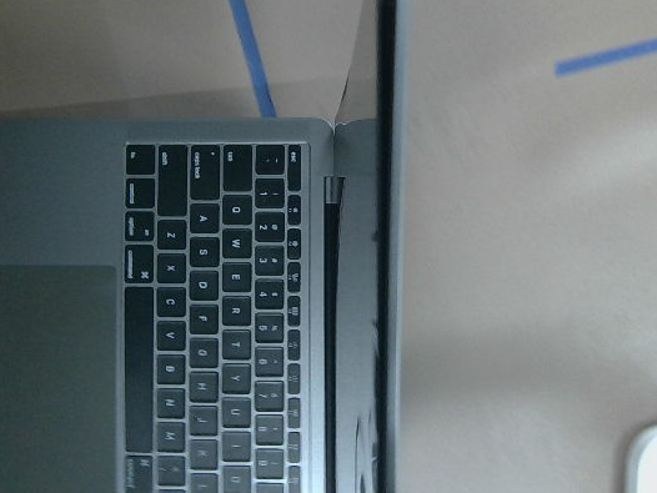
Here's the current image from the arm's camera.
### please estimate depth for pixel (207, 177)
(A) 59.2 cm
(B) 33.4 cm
(B) 33.4 cm

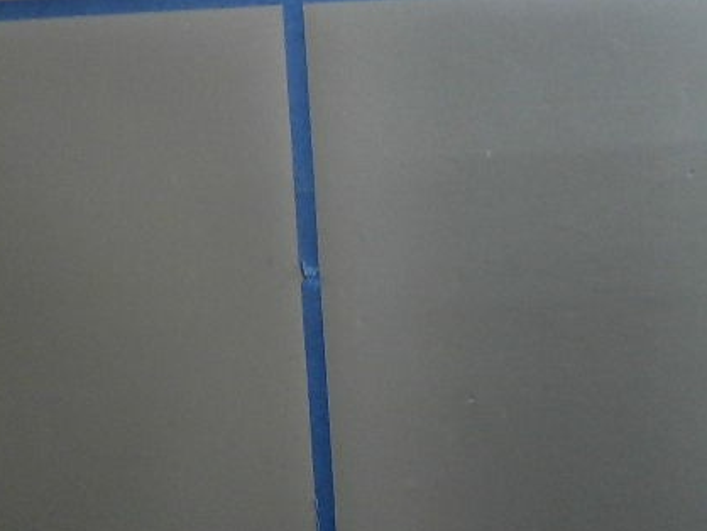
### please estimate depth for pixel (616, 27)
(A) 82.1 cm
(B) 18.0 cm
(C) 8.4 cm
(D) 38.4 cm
(D) 38.4 cm

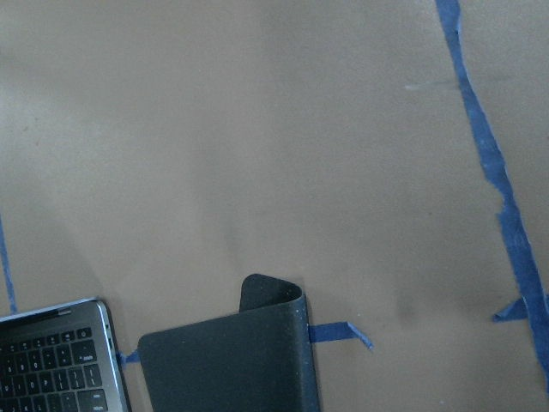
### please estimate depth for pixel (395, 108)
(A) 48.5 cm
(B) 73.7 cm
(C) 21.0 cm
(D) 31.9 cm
(C) 21.0 cm

